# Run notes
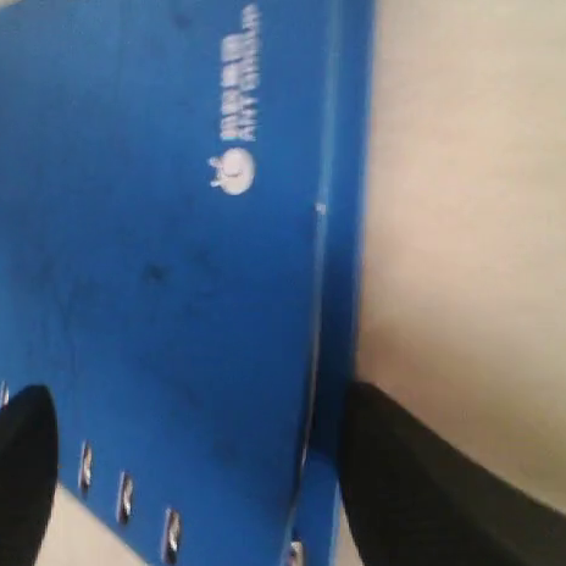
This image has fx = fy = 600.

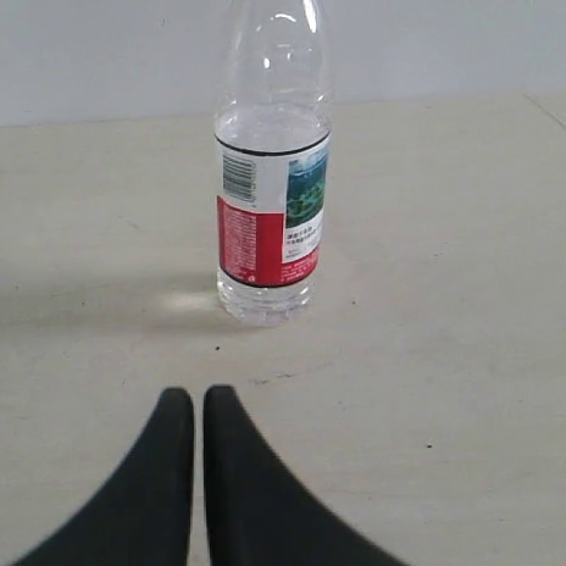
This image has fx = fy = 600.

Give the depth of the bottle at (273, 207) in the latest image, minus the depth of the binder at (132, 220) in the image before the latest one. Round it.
18 cm
